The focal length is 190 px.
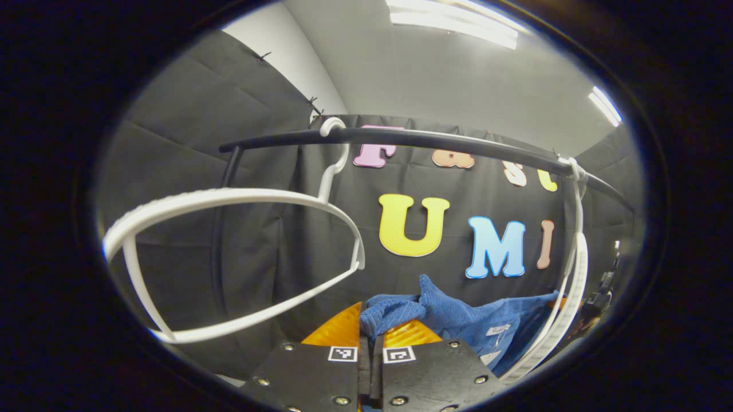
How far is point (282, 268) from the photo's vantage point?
32.02 inches

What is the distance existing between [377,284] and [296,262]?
402mm

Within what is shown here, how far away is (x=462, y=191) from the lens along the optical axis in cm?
84.3

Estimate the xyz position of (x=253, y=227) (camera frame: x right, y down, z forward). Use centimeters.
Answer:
(-54.7, 10.3, 76.1)

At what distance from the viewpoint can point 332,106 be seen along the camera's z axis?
194.9 centimetres

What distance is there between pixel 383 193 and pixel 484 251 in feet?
1.918

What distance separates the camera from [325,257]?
0.808 meters

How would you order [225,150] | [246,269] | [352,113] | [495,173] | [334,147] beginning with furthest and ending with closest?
1. [352,113]
2. [334,147]
3. [495,173]
4. [246,269]
5. [225,150]

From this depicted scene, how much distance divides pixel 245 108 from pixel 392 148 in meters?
0.858

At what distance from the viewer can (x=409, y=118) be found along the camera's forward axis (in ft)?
3.433

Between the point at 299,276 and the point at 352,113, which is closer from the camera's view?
the point at 299,276

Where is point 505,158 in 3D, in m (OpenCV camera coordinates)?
(0.137, -0.056, 0.134)

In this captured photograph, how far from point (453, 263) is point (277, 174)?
1021 mm

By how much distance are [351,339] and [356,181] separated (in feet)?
2.936

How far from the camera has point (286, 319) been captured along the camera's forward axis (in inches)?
28.23

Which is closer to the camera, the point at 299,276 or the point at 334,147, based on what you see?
the point at 299,276

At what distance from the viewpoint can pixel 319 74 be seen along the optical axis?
1.510 metres

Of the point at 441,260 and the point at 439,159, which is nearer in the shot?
the point at 441,260

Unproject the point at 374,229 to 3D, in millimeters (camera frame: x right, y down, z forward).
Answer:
(35, 107, 835)

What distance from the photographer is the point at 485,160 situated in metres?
0.859

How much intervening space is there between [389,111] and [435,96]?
777mm

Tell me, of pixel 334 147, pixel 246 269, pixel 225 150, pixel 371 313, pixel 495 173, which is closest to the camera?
pixel 371 313

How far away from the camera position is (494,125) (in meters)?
1.876
